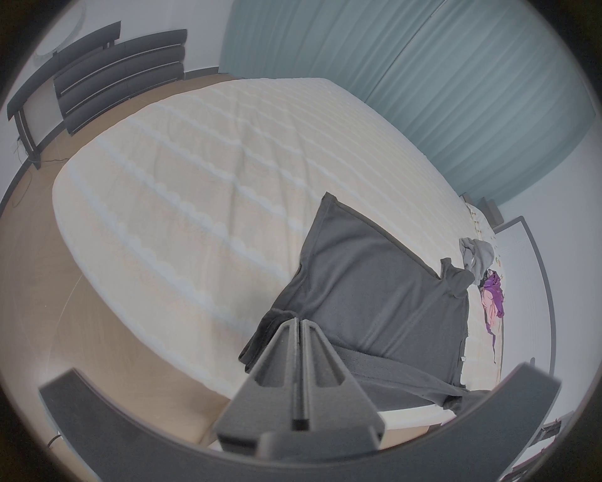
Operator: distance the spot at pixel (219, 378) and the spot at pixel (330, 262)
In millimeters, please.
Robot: 203 mm.
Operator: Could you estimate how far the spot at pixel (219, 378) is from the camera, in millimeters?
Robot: 134 mm.
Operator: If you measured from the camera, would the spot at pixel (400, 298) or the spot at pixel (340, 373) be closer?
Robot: The spot at pixel (340, 373).
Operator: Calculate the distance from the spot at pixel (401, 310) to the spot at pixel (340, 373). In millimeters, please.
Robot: 273 mm.
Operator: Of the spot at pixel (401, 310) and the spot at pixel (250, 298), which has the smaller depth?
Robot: The spot at pixel (250, 298).
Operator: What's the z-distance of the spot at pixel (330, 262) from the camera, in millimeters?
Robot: 233 mm.
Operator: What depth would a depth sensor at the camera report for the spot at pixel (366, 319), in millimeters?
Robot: 220 mm.
